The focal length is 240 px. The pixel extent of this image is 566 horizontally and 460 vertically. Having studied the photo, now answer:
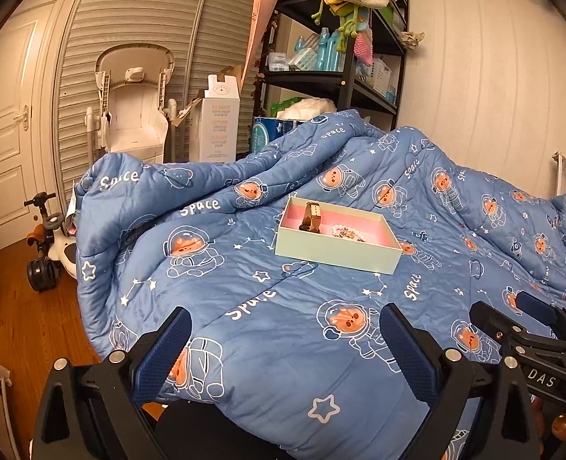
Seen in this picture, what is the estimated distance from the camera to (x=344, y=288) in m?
0.309

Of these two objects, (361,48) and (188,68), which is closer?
(361,48)

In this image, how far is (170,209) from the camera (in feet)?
1.238

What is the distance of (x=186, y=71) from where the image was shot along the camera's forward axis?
1198 mm

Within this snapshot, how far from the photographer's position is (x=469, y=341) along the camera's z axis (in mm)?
224

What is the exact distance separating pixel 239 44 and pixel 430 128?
1.501 meters

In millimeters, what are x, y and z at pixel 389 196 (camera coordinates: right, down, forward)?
(265, -86, 541)

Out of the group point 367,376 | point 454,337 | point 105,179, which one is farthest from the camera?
point 105,179

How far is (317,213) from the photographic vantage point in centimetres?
41.6

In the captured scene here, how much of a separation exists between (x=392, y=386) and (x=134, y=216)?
1.277 feet

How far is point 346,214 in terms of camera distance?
47.6 cm

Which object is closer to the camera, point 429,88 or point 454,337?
point 454,337

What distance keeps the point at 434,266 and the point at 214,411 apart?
1.426 ft

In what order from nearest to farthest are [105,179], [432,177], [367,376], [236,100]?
[367,376]
[105,179]
[432,177]
[236,100]

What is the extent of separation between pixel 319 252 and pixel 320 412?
0.237 meters

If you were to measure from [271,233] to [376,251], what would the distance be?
7.28 inches

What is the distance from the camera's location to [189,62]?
1177 millimetres

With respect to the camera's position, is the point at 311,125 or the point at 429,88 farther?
the point at 429,88

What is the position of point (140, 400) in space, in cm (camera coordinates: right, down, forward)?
(-4.9, 5.7, 5.3)

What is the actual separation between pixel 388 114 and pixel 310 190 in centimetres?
123.7

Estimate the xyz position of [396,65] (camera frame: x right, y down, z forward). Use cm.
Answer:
(74.3, -110.8, 115.5)

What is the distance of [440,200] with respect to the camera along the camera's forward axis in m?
0.546

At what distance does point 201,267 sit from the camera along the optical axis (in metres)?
0.292
